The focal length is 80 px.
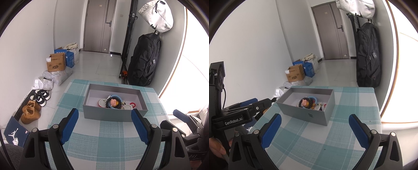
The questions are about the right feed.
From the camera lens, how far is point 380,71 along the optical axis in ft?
1.170

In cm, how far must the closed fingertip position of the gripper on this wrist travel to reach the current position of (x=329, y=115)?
10.5

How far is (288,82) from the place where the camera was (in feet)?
4.197

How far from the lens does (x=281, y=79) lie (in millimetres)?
1243

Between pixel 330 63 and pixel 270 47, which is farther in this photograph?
pixel 330 63

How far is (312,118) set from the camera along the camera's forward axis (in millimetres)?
214

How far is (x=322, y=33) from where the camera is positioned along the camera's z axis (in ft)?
6.711

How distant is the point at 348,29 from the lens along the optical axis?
65.09 inches

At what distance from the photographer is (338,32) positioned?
1.832 meters

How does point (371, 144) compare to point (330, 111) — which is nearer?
point (371, 144)

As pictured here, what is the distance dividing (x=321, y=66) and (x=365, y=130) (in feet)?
7.004

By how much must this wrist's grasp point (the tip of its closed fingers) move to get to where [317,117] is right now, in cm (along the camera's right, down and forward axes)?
(0.3, 3.1, 7.2)

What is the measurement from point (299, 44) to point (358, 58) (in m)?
1.512

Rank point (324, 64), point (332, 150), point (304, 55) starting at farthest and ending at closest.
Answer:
point (324, 64) → point (304, 55) → point (332, 150)

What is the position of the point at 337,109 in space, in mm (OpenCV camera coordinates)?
(72, 61, 254)

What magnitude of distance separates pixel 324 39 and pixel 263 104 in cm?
264.1

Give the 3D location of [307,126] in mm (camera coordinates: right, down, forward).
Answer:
(-23, 106, 224)

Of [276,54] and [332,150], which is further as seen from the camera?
[276,54]

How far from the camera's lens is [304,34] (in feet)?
5.381

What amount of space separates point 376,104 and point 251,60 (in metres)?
1.243

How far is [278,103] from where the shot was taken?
0.255m

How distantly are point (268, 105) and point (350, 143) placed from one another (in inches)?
7.82

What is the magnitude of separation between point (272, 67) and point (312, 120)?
113.5 cm

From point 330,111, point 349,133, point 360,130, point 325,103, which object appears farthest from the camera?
point 325,103

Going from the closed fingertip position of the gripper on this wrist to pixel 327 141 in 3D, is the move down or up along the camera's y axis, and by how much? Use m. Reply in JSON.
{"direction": "down", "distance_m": 0.088}

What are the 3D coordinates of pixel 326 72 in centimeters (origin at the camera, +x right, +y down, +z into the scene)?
(23.5, -37.8, 163.5)

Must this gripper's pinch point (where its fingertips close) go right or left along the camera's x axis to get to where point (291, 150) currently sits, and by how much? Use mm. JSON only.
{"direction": "left", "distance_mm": 65}
